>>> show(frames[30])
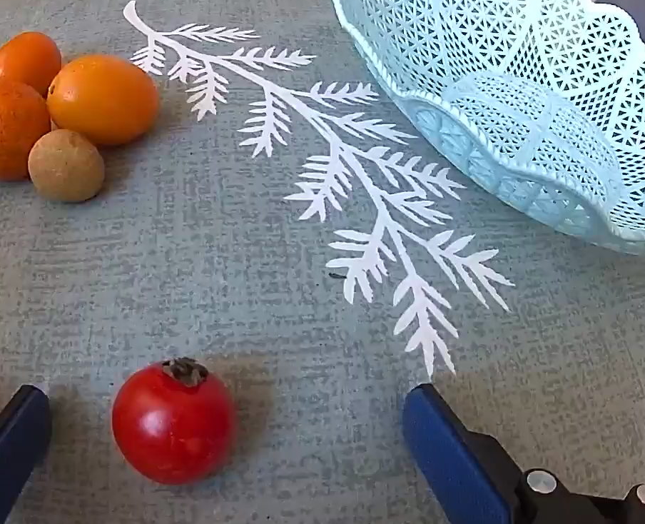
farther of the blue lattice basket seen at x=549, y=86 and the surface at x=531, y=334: The blue lattice basket seen at x=549, y=86
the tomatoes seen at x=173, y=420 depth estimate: 0.083 m
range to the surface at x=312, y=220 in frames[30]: 0.149 m
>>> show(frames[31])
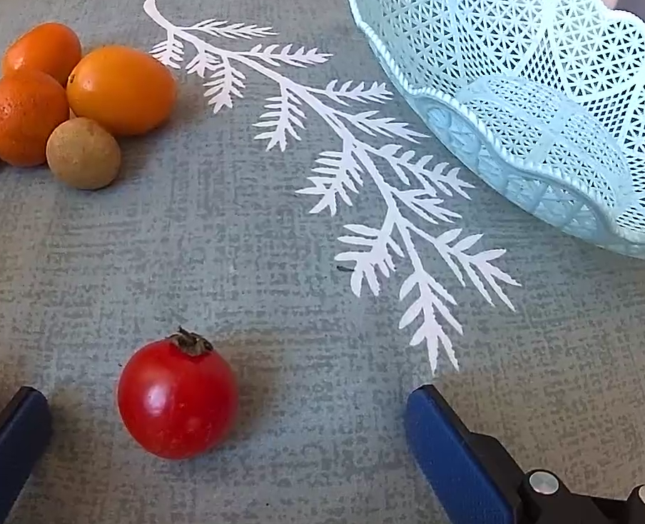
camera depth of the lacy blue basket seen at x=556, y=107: 0.211 m
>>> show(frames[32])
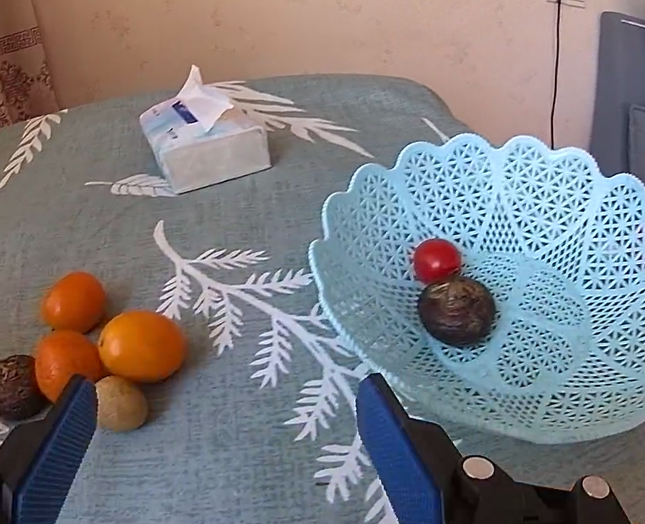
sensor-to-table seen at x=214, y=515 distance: 0.152 m
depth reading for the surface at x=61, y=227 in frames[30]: 0.130 m
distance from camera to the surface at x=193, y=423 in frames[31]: 0.088 m
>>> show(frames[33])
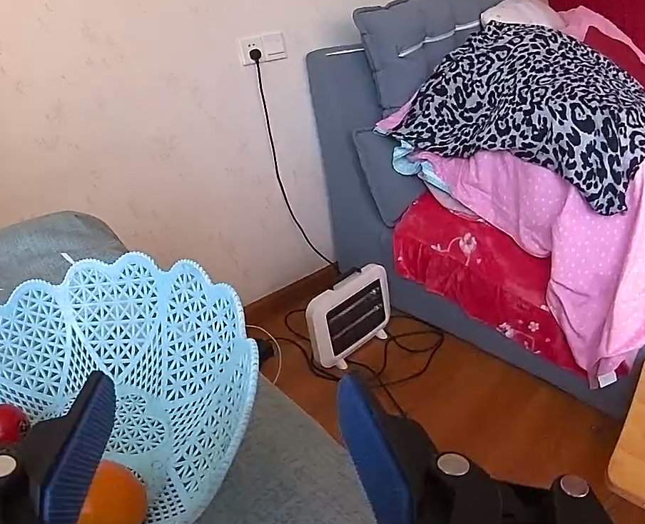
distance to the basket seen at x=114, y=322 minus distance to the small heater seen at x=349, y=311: -1.067 m
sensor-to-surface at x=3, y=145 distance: 0.867 m
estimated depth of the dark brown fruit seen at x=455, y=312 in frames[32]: 0.210 m
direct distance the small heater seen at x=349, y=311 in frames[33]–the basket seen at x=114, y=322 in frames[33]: 1.093 m
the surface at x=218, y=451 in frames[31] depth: 0.101 m
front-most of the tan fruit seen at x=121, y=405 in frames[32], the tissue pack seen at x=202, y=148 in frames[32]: The tan fruit
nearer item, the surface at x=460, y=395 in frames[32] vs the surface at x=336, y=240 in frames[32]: The surface at x=460, y=395 in frames[32]
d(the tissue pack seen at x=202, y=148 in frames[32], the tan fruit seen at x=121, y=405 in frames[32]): 0.232 m
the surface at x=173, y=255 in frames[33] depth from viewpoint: 1.284 m
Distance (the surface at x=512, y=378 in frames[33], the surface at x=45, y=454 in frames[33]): 1.328 m
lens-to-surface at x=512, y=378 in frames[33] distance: 1.196 m
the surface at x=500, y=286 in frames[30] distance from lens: 0.148 m
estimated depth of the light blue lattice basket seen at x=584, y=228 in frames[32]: 0.248 m
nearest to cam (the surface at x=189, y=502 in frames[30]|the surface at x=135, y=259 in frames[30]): The surface at x=189, y=502 in frames[30]
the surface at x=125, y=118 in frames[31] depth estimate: 0.144 m
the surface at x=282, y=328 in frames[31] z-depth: 0.124 m
